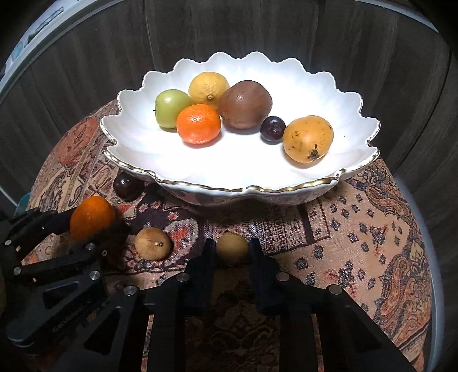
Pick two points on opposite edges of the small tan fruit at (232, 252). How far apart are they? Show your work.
True size ≈ 2.3 cm
Opposite edges: (231, 232), (233, 266)
Apparent size = √((233 - 231)² + (266 - 232)²) = 34 px
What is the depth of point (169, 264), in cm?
12.1
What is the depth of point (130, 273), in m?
0.12
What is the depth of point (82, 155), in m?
0.19
